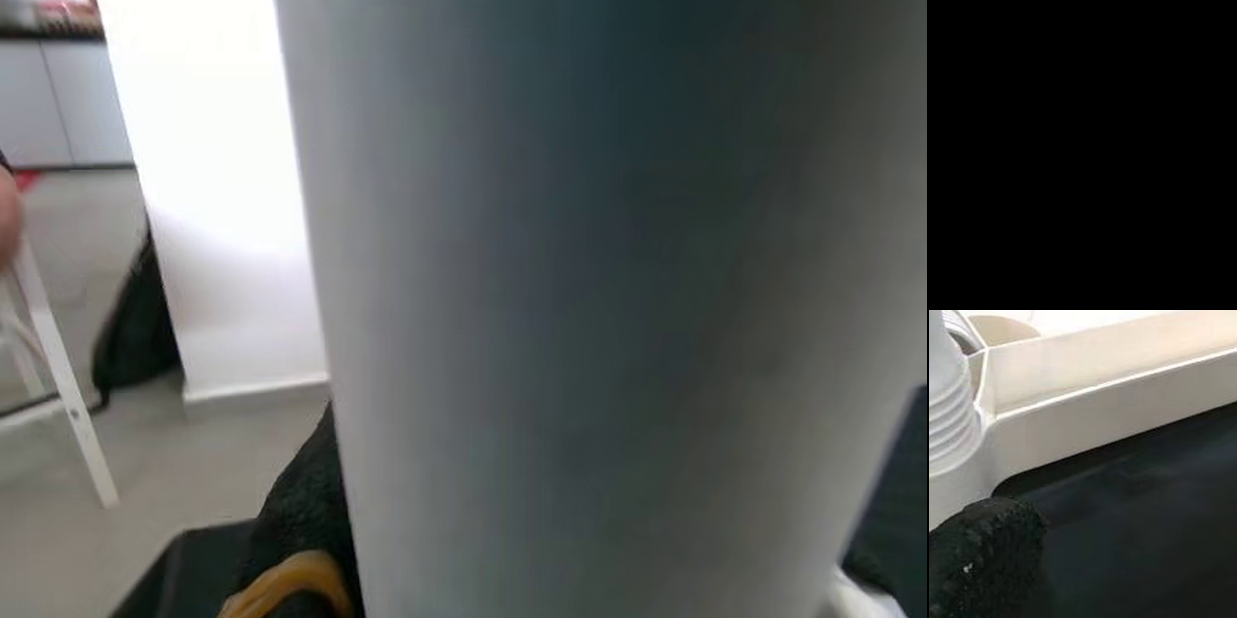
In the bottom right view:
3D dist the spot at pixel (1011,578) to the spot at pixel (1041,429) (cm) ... 16
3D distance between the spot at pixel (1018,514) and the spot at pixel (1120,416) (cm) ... 17
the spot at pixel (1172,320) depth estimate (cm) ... 29
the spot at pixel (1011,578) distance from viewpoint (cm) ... 9
